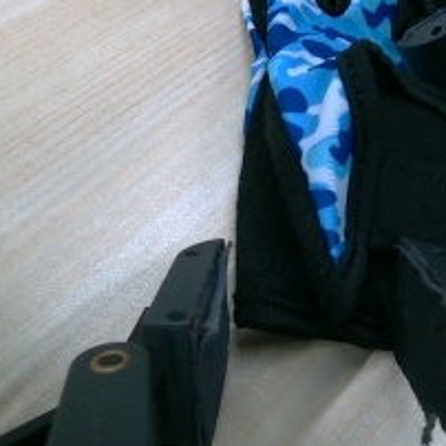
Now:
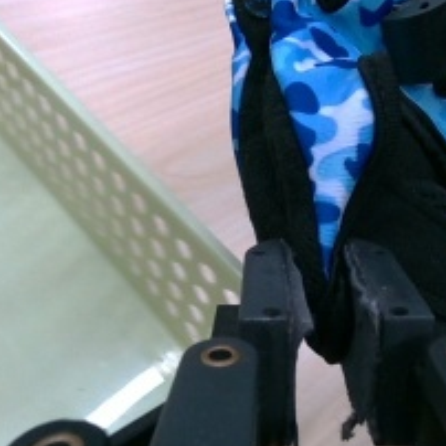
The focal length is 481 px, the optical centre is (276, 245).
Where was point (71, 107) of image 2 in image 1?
out of view
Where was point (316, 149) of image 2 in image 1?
moved
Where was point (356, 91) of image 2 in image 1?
moved
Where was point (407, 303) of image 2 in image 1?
on the gripper
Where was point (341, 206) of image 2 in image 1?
moved
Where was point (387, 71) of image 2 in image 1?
moved
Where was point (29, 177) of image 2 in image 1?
out of view
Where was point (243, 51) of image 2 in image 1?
moved
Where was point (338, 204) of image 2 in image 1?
moved
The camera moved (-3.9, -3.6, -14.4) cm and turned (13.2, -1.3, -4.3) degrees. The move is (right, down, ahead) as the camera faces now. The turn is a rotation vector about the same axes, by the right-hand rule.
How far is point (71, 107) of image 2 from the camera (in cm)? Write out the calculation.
Match in image 1: out of view, so can't triangulate
Depth by eye: about 21.2 cm
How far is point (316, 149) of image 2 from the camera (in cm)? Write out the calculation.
Match in image 1: it moved, so can't triangulate
Depth by eye: about 10.0 cm
